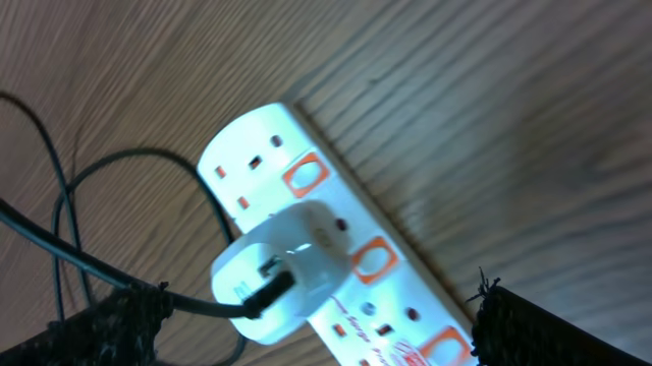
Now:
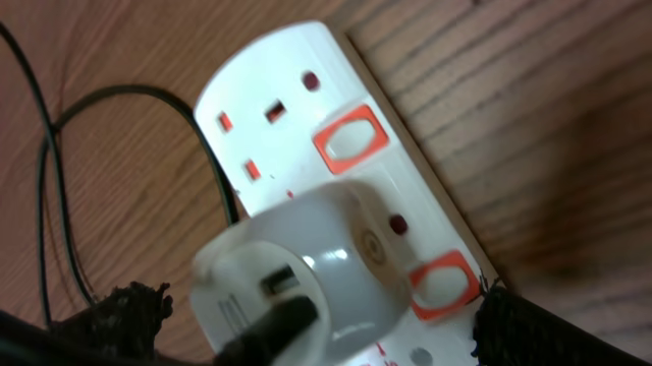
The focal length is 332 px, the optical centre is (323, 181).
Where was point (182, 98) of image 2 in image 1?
[181, 155]
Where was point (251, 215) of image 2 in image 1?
[245, 232]
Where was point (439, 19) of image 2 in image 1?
[353, 93]
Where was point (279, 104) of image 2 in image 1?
[258, 157]
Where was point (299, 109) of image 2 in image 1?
[271, 159]
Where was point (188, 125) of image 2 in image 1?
[188, 175]
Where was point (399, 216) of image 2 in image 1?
[342, 219]
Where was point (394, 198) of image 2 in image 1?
[338, 208]
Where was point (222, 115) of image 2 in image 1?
[219, 167]
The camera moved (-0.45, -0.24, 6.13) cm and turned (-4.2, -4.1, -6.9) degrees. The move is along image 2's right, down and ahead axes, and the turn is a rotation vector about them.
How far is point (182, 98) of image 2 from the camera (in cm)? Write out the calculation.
Match in image 1: (181, 155)
Lens distortion: small
Without the rotation = (181, 155) rotated by (4.2, 4.1, 6.9) degrees = (212, 116)
Disparity in x = 212 − 182 = 30 px
Pixels from centre = 212 − 323 = -111 px
Depth = (focal length × move right − pixels from centre × move ahead) / disparity = (332 × (-0.45) − (-111) × 6.13) / 30 = (-149.4 − (-680.43)) / 30 = 531.03 / 30 = 17.7 cm
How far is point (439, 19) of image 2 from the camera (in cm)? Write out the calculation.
Match in image 1: (353, 93)
Lens distortion: small
Without the rotation = (353, 93) rotated by (4.2, 4.1, 6.9) degrees = (390, 71)
Disparity in y = 71 − 19 = 52 px
Pixels from centre = 71 − 181 = -110 px
Depth = (focal length × move down − pixels from centre × move ahead) / disparity = (332 × (-0.24) − (-110) × 6.13) / 52 = (-79.68 − (-674.3)) / 52 = 594.62 / 52 = 11.4 cm
